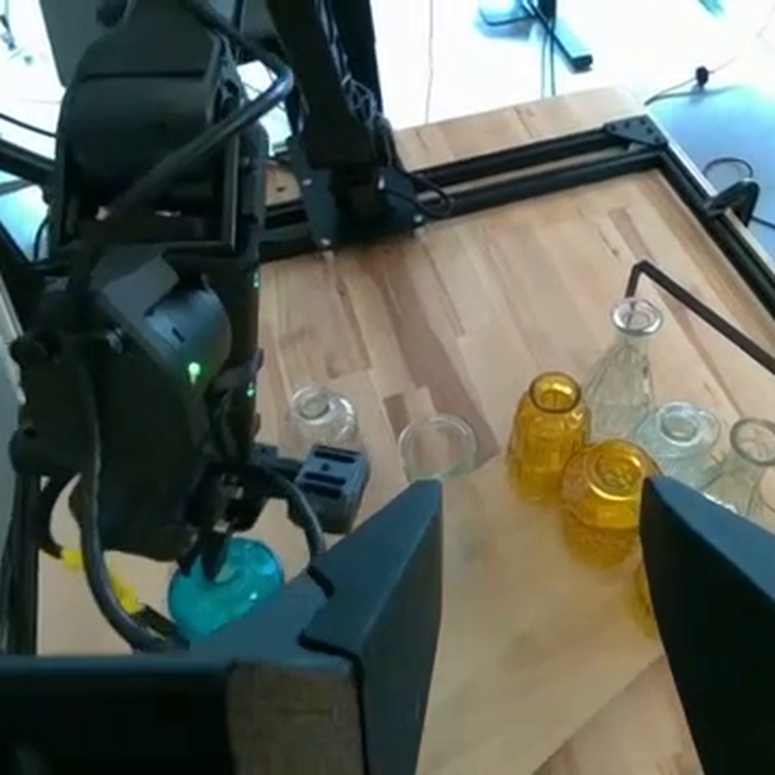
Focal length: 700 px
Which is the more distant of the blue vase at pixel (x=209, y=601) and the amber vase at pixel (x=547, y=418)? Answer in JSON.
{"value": "amber vase"}

